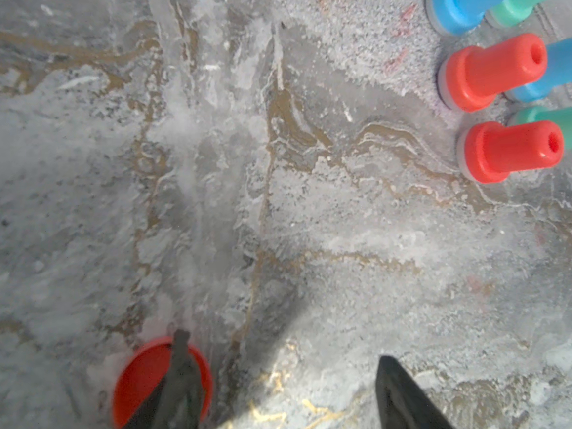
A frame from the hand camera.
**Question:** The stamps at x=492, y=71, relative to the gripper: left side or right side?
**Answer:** Right, as far as I can tell.

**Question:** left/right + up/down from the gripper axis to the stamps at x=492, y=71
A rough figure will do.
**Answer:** You'd move 0.08 m right and 0.07 m up.

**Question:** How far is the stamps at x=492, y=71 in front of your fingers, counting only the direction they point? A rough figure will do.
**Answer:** Estimated 0.08 m.

